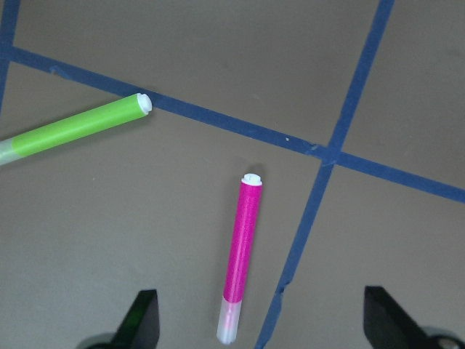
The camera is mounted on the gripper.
To line up on the pink pen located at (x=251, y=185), the camera view shows the gripper should go up.
